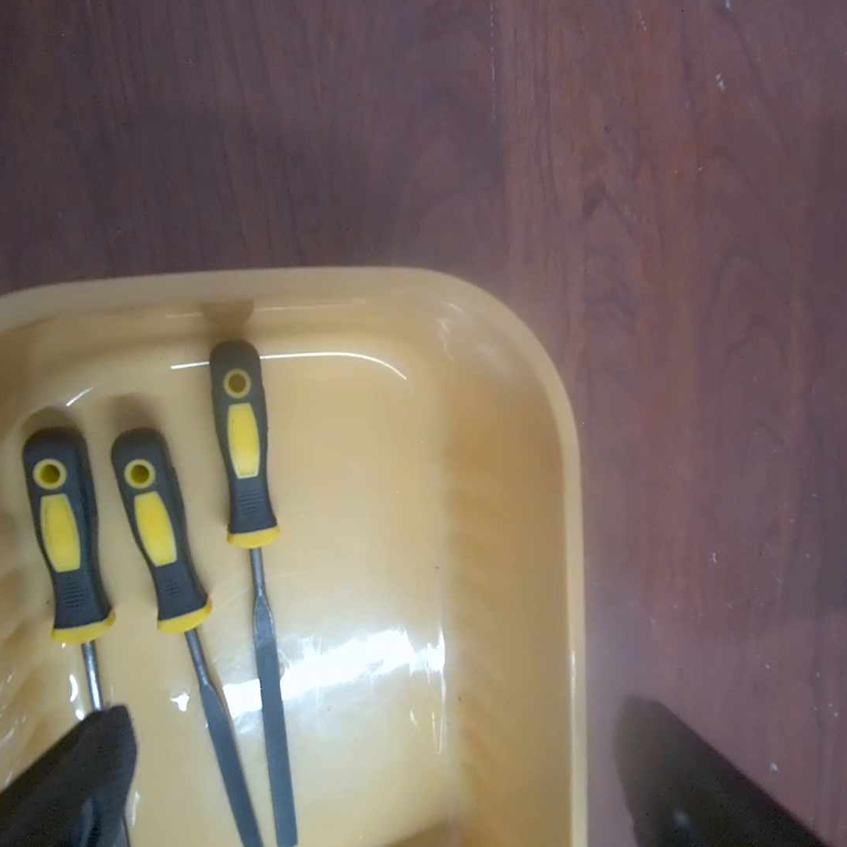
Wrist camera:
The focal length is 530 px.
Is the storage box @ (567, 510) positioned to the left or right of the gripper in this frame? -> right
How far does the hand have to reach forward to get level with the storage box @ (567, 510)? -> 5.5 cm
